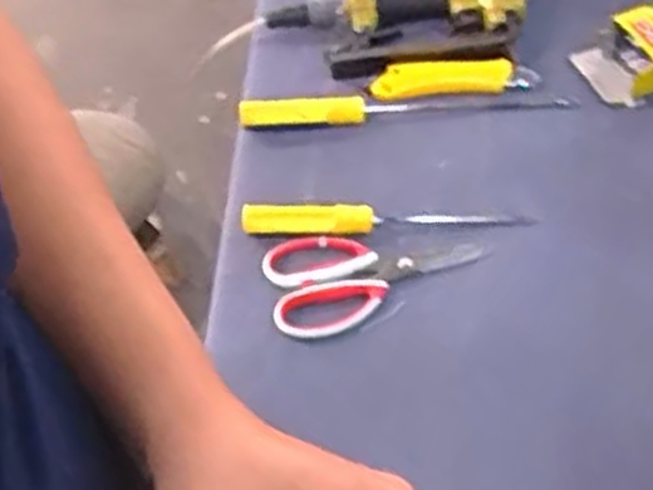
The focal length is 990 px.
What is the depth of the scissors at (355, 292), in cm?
83.2
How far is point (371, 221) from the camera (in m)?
0.844
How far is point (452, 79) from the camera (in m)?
0.930
